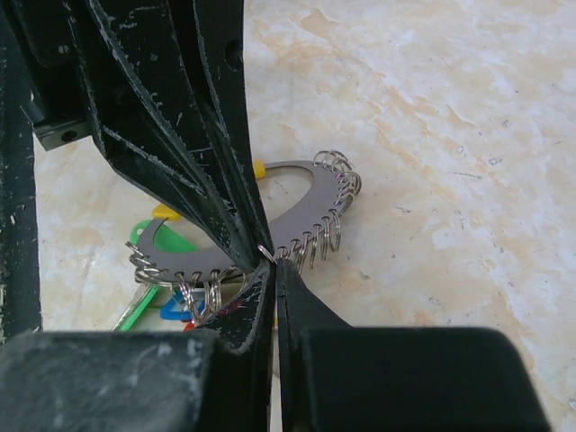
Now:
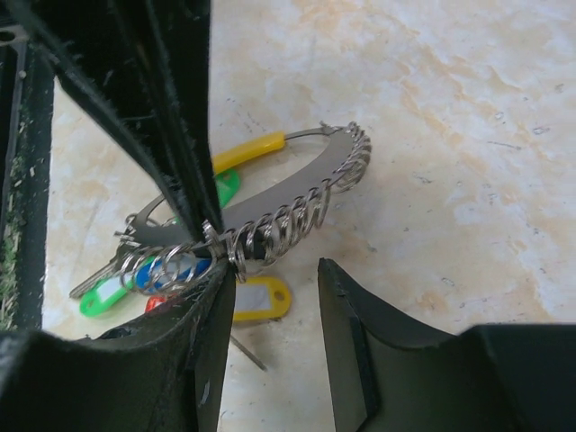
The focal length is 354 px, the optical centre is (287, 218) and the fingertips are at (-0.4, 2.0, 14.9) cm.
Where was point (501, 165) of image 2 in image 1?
[467, 193]
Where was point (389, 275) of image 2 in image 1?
[382, 300]
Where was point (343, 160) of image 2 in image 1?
[337, 193]
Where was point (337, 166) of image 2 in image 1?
[335, 198]
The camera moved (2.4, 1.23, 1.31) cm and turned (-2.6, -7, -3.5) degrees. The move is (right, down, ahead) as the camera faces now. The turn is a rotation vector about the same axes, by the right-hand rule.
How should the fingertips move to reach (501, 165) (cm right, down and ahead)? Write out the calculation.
In image 1: (467, 193)
Lens distortion: small
Without the rotation = (467, 193) rotated by (2.6, 7, 3.5) degrees = (528, 188)
Shift in x = 528 − 501 = 27 px
Pixels from centre = 528 − 287 = 241 px
Depth = (focal length × move right − pixels from centre × move ahead) / shift = (354 × 2.4 − 241 × 1.31) / 27 = (849.6 − 315.71) / 27 = 533.89 / 27 = 19.8 cm
Right of the camera = (x − centre x) × depth / focal length = (501 − 287) × 19.8 / 354 = 12.0 cm
Down from the camera = (y − centre y) × depth / focal length = (165 − 218) × 19.8 / 354 = -3.0 cm
From the fingertips = (right, down, depth) − fingertips = (12.0, -3.0, 19.8) − (-0.4, 2.0, 14.9) = (12.4, -5.0, 4.9) cm
Is that point where the fingertips would close? no
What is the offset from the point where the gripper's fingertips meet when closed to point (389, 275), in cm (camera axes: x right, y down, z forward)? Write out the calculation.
In image 1: (382, 300)
Lens distortion: small
Without the rotation = (382, 300) rotated by (2.6, 7, 3.5) degrees = (424, 293)
Shift in x = 424 − 389 = 35 px
Pixels from centre = 424 − 287 = 137 px
Depth = (focal length × move right − pixels from centre × move ahead) / shift = (354 × 2.4 − 137 × 1.31) / 35 = (849.6 − 179.47) / 35 = 670.13 / 35 = 19.1 cm
Right of the camera = (x − centre x) × depth / focal length = (389 − 287) × 19.1 / 354 = 5.5 cm
Down from the camera = (y − centre y) × depth / focal length = (275 − 218) × 19.1 / 354 = 3.1 cm
From the fingertips = (right, down, depth) − fingertips = (5.5, 3.1, 19.1) − (-0.4, 2.0, 14.9) = (5.9, 1.1, 4.2) cm
Is that point where the fingertips would close? no
